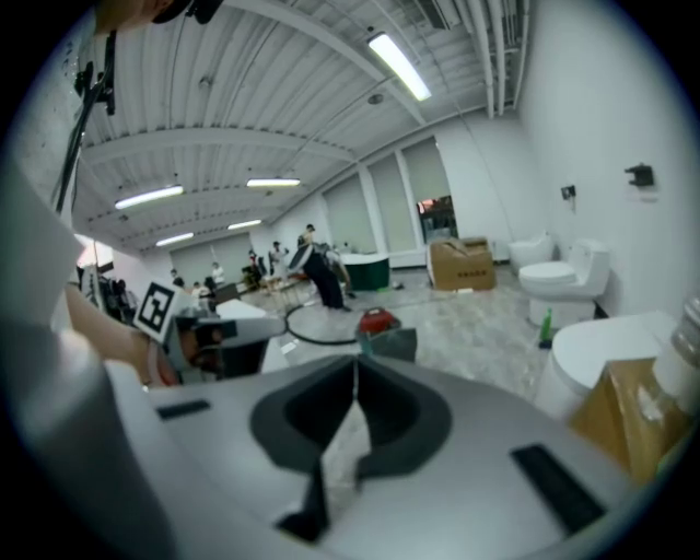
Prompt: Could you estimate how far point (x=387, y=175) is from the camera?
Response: approx. 330 cm

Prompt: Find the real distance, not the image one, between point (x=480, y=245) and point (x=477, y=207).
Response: approx. 79 cm

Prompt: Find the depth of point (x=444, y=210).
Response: approx. 279 cm

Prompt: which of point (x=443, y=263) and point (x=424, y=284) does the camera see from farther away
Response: point (x=424, y=284)

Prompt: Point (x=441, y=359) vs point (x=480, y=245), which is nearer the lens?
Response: point (x=441, y=359)

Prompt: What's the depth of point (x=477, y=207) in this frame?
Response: approx. 229 cm

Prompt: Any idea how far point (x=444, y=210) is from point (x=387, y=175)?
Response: approx. 148 cm

